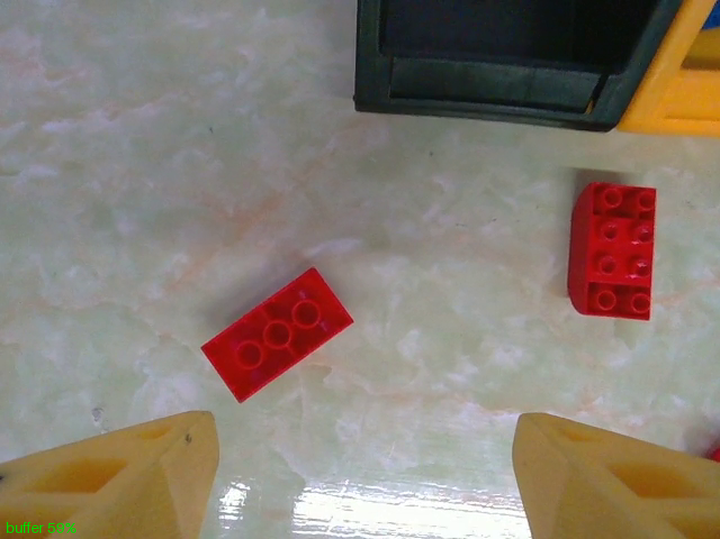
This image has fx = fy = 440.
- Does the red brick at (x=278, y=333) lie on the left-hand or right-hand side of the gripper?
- Left.
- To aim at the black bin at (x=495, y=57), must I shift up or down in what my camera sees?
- Up.
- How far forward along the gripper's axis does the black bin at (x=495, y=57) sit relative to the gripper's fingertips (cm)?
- 13.9 cm.
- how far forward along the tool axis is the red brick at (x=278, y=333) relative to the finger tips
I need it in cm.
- 9.5 cm.
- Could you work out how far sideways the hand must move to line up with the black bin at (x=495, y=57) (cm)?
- 5.4 cm right.
